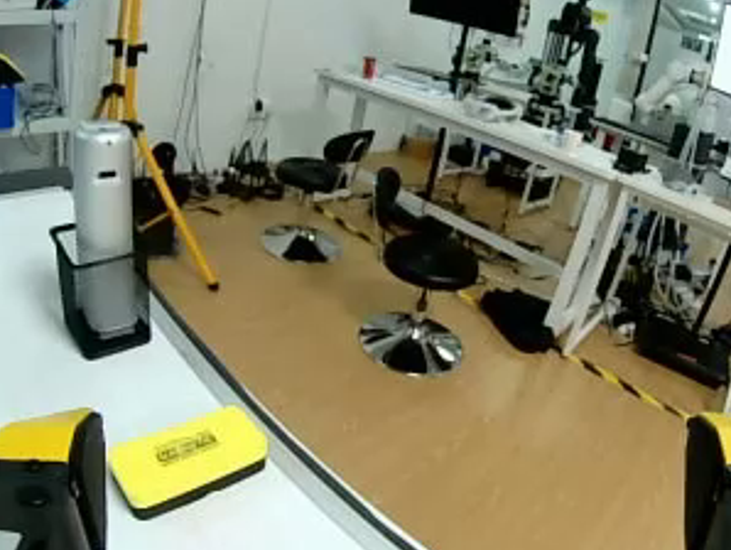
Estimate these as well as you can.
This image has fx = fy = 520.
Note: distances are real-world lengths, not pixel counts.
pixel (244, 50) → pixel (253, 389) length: 197 cm
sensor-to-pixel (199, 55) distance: 246 cm
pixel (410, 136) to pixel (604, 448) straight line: 322 cm
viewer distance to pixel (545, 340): 193 cm
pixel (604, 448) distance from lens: 149 cm
